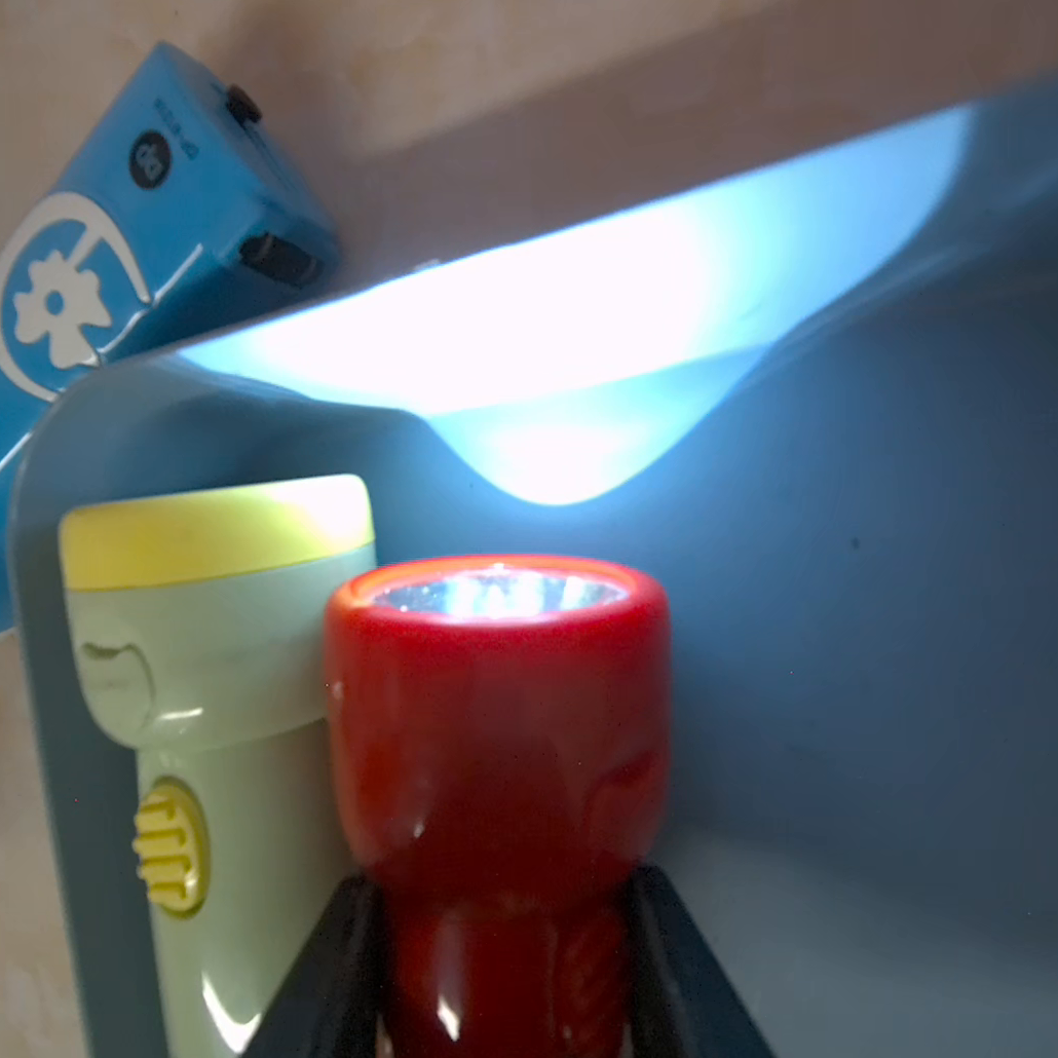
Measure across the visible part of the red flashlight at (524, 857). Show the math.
True size ≈ 3.4 cm
Edges: (359, 862), (642, 854)
Apparent size = √((642 − 359)² + (862 − 854)²) = 283 px
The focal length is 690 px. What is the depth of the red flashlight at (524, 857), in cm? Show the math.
Distance from the camera = focal length × true size ÷ apparent size = 690 × 3.4 ÷ 283 = 8.3 cm
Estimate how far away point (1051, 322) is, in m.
0.091
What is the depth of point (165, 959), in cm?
10.6
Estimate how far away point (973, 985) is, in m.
0.100
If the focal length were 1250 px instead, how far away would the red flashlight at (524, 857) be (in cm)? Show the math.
Distance from the camera = focal length × true size ÷ apparent size = 1250 × 3.4 ÷ 283 = 15.0 cm
